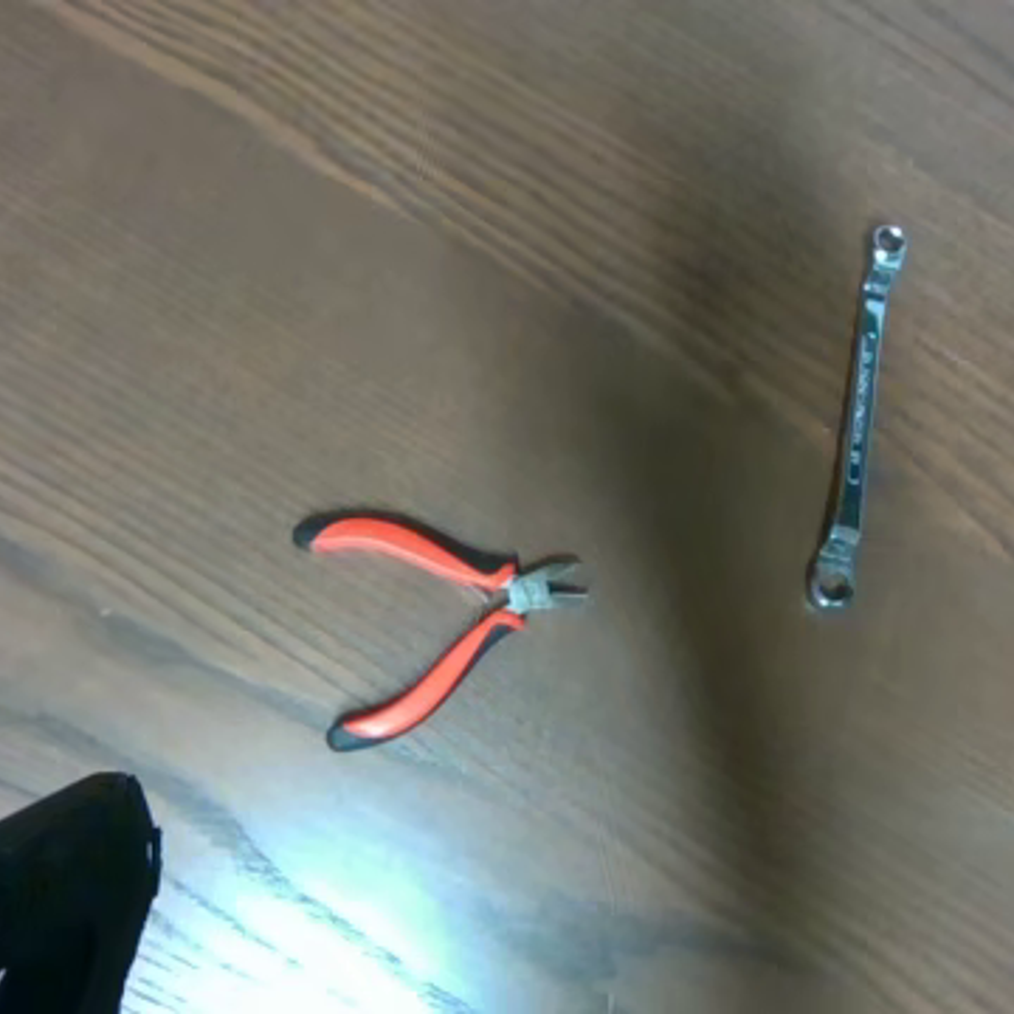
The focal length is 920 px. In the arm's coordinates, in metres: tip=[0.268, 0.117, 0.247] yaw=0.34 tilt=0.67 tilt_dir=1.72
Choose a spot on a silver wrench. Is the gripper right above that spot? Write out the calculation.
Silver wrench: at (832, 567)
Where the gripper would land: (499, 732)
Gap right in the picture ≈ 0.132 m
Gap up in the picture ≈ 0.065 m
Picture right, in the arm's axes = (cos(yaw), sin(yaw)) = (cos(0.34), sin(0.34)) = (0.943, 0.333)
Picture up, in the arm's axes = (-sin(yaw), cos(yaw)) = (-0.333, 0.943)
Move = gap right × picture right + gap up × picture up = 0.132 × (0.943, 0.333) + 0.065 × (-0.333, 0.943) = (0.103, 0.105) m
New position = tip + move = (0.268, 0.117) + (0.103, 0.105) = (0.371, 0.222) m
Length of the move = √(0.103² + 0.105²) = 0.147 m
Lined up (within 0.02 m)? 0.147 ≥ 0.02, so no
